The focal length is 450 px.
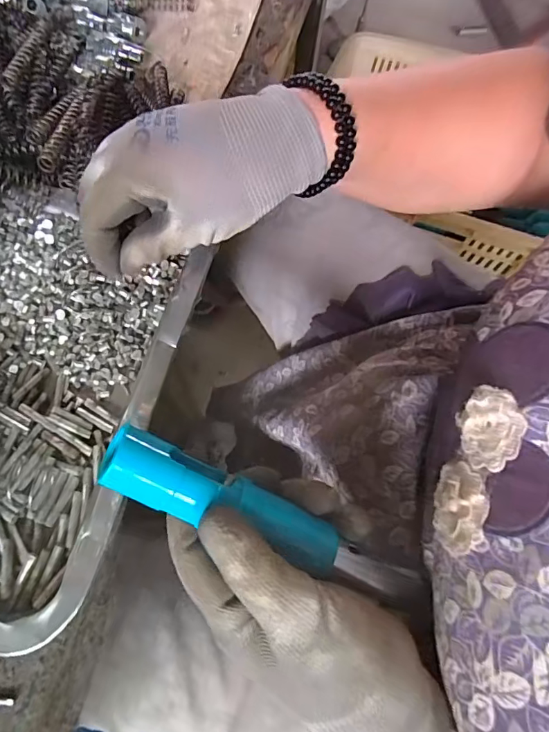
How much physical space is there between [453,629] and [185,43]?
1.541 feet

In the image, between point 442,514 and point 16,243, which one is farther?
point 16,243

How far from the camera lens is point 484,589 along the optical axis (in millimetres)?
211

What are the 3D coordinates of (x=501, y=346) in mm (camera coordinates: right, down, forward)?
(106, -12, 239)

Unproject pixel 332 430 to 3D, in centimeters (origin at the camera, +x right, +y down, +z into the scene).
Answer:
(3.8, 4.4, 34.9)

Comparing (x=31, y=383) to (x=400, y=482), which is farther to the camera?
(x=400, y=482)

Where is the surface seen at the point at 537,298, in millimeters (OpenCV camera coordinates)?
(124, -35, 241)

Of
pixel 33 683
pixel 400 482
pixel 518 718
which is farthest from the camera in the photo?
pixel 400 482

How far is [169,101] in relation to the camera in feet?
1.126

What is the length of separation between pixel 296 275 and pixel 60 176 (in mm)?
239

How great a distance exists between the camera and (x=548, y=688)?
18.5 cm

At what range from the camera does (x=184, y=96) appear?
0.351 metres

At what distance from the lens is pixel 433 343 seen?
0.370 meters

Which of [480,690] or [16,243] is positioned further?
[16,243]

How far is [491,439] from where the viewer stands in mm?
228

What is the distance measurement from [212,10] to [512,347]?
40.0 cm

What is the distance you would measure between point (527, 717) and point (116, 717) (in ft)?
0.867

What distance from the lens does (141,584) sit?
1.088ft

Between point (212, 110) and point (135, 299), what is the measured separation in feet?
0.393

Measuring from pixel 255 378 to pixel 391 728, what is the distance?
0.349 metres

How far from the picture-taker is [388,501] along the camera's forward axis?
0.311 metres

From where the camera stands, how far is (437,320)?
1.286 ft

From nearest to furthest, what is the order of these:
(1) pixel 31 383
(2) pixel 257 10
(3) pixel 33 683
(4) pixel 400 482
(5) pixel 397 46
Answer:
(3) pixel 33 683 < (1) pixel 31 383 < (4) pixel 400 482 < (2) pixel 257 10 < (5) pixel 397 46
